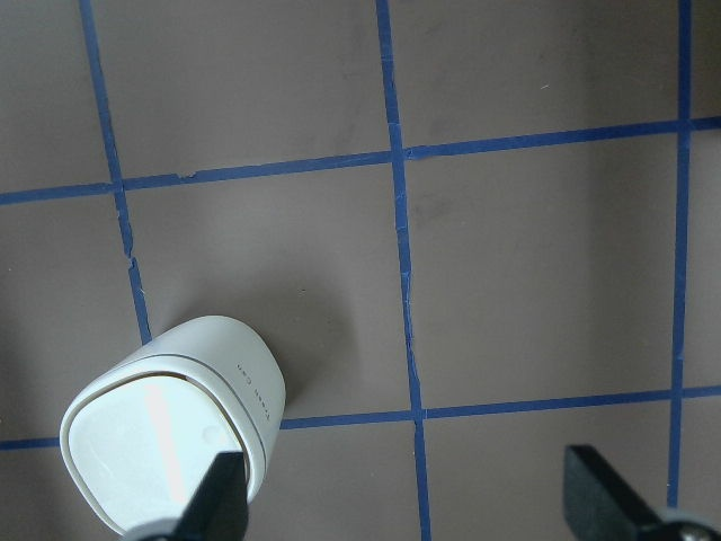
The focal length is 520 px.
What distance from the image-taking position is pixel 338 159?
0.437 m

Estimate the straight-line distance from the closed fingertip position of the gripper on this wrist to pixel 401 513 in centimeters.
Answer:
39.2

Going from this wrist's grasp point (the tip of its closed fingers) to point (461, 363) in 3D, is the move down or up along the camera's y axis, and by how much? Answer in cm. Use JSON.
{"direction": "down", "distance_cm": 2.8}

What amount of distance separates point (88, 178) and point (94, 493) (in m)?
0.252

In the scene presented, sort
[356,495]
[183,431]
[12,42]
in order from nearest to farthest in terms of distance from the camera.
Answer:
[183,431]
[12,42]
[356,495]

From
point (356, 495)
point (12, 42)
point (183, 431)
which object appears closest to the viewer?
point (183, 431)

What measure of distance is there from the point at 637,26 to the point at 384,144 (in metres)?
0.218

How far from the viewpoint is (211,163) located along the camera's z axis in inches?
17.34

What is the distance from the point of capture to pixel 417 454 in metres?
0.493

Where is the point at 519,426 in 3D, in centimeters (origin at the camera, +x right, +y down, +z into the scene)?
(14.2, 14.8, 48.4)

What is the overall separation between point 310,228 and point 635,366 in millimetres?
317

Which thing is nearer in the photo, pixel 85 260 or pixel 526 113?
pixel 526 113

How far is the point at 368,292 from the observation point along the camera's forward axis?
46.1cm

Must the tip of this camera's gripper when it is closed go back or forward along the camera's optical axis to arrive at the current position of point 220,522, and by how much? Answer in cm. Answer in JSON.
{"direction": "back", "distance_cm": 4.1}

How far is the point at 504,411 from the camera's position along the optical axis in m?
0.483

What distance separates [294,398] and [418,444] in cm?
12.5

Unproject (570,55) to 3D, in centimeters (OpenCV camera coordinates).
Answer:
(16.2, -16.8, 41.4)

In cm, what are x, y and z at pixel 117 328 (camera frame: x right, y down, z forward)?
(-22.7, 5.6, 47.4)

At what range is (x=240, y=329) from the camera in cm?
44.7

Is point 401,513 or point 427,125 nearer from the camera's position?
point 427,125

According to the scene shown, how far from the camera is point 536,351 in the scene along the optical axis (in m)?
0.468

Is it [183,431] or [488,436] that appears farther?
[488,436]

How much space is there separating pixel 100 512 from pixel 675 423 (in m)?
0.486

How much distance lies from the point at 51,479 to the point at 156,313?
21.2cm

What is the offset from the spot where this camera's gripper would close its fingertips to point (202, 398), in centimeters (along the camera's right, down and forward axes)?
(-11.9, 2.6, 18.1)

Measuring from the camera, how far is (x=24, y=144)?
43.9cm

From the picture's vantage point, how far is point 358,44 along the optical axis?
41.7 centimetres
